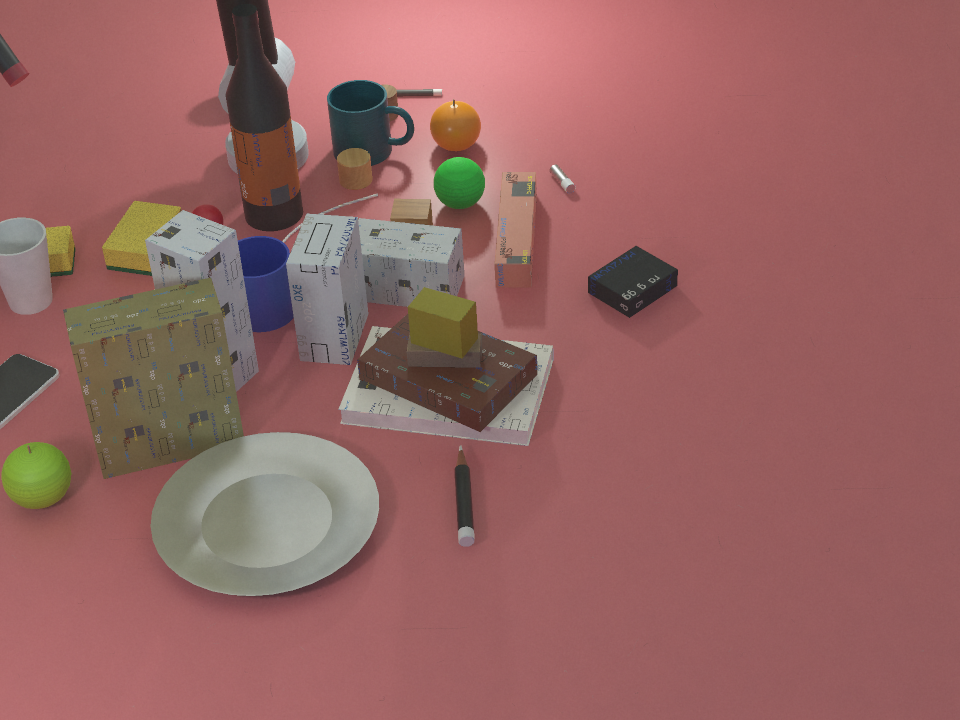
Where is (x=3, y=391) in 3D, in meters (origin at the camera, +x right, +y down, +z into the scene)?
(-0.554, 0.037, 2.184)

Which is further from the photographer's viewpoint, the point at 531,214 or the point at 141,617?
the point at 531,214

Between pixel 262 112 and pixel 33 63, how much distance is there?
61.2 cm

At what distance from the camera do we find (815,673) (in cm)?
182.4

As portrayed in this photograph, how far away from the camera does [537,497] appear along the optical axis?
202.4 centimetres

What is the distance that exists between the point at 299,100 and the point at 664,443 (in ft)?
2.811

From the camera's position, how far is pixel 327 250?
2131mm

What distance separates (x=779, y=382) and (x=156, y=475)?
710 mm

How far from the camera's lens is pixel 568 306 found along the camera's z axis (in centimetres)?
226.7

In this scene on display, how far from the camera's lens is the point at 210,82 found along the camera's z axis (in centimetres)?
268.7

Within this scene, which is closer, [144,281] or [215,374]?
[215,374]

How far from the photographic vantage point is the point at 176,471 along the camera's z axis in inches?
80.89

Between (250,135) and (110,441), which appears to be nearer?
(110,441)

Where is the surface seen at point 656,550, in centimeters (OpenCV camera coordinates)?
(18.4, 19.8, 195.7)

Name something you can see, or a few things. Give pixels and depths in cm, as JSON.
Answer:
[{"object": "bottle", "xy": [262, 132], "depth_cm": 231.2}, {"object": "cup", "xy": [25, 265], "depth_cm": 224.7}]

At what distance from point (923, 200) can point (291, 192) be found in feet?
2.641

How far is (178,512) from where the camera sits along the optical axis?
2015 mm

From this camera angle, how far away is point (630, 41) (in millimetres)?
2719
